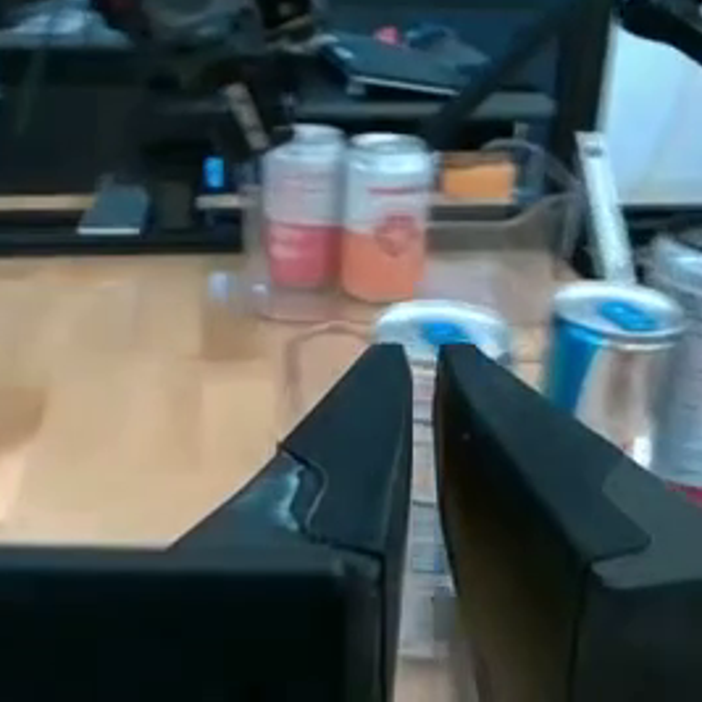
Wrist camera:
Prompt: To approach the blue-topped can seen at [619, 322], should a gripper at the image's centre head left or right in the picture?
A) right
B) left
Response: A

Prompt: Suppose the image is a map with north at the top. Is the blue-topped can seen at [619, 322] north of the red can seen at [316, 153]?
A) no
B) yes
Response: A

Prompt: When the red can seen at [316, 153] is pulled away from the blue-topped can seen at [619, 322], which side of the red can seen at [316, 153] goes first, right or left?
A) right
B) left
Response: B

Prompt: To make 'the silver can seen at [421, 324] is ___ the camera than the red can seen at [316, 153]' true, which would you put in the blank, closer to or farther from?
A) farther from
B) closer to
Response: B

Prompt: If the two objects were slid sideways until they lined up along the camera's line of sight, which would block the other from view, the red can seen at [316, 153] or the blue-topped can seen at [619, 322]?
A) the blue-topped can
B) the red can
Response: A

